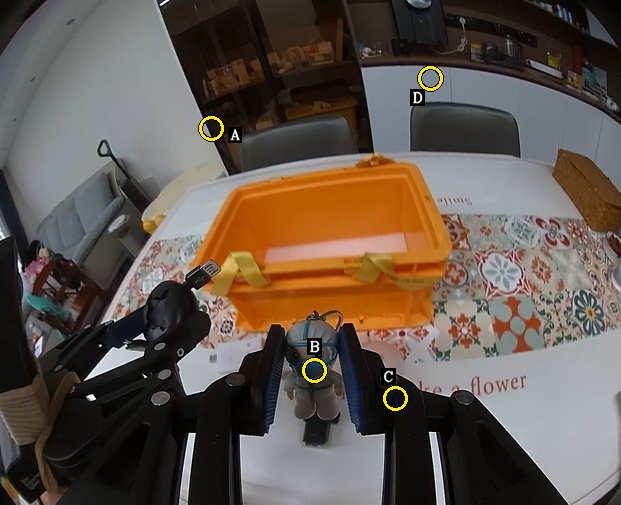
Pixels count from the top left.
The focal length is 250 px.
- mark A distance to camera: 48.1 inches
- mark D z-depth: 31.5 inches
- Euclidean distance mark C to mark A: 58.8 inches
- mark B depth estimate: 4.2 inches
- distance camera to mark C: 2.5 inches
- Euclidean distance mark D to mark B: 46.5 inches
